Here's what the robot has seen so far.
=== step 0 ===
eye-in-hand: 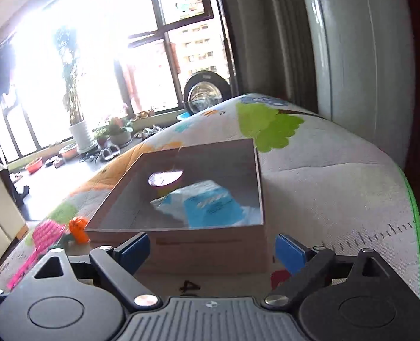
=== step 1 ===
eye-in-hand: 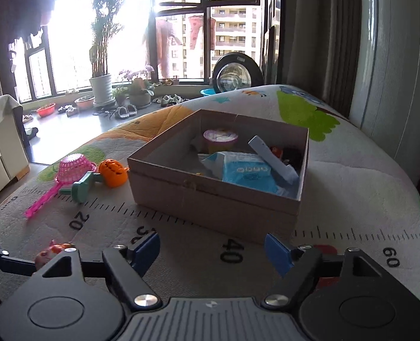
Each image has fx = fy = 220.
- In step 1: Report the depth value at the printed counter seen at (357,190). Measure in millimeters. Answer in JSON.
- {"estimate_mm": 297}
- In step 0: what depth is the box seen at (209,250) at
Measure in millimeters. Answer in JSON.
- {"estimate_mm": 201}
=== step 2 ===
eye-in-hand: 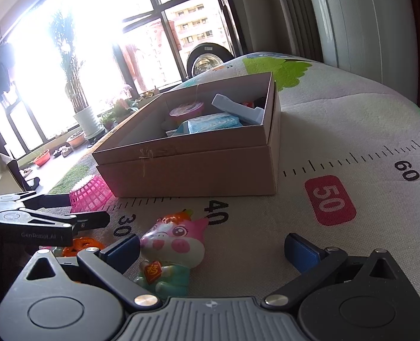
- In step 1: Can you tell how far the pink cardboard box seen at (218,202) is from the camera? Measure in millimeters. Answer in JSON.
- {"estimate_mm": 217}
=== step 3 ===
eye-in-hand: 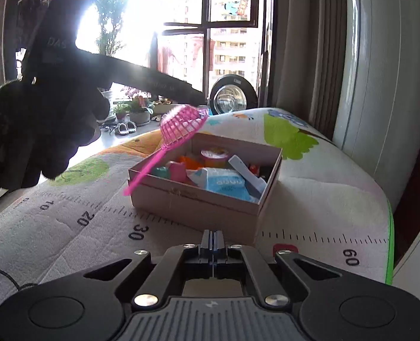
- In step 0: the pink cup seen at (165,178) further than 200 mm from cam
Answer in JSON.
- {"estimate": true}
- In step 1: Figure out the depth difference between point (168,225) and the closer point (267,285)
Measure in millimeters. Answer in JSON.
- {"estimate_mm": 68}
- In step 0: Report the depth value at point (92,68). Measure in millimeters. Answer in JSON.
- {"estimate_mm": 2416}
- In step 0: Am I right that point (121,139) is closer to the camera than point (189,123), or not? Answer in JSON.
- {"estimate": false}
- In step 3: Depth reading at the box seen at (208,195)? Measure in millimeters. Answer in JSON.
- {"estimate_mm": 266}
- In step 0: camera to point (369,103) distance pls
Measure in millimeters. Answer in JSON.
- {"estimate_mm": 446}
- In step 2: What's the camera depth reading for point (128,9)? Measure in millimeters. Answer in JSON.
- {"estimate_mm": 2007}
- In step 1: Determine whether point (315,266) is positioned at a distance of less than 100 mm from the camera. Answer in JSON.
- {"estimate": true}
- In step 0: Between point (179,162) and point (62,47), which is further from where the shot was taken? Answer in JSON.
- {"estimate": "point (62,47)"}
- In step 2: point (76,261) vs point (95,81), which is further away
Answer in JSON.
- {"estimate": "point (95,81)"}
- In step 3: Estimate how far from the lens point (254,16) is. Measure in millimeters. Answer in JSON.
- {"estimate_mm": 1966}
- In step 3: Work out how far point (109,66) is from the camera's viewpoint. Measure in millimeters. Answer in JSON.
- {"estimate_mm": 150}
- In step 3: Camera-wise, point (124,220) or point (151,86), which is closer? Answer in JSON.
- {"estimate": "point (151,86)"}
